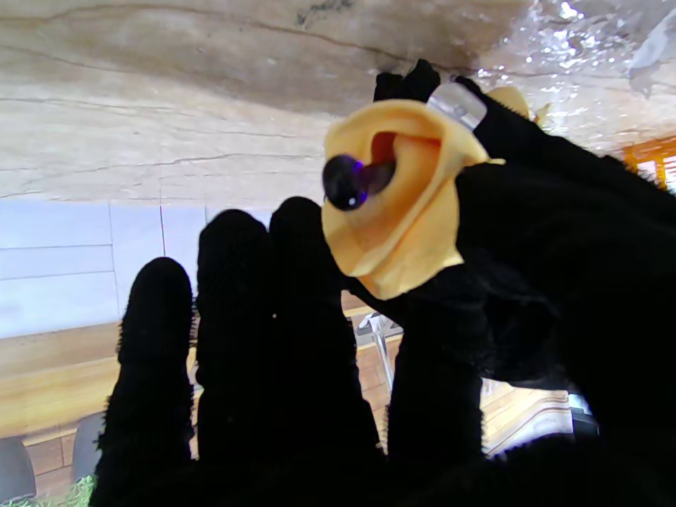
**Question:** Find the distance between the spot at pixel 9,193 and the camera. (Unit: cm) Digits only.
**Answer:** 28.3

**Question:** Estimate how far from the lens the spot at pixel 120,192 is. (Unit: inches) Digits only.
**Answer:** 12.3

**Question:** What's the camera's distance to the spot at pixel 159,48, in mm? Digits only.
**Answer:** 127

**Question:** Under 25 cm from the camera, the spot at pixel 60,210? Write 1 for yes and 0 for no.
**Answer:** 0

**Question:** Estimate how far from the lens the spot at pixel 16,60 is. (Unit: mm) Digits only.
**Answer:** 125

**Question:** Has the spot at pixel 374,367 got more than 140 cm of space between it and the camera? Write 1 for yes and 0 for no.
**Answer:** 0

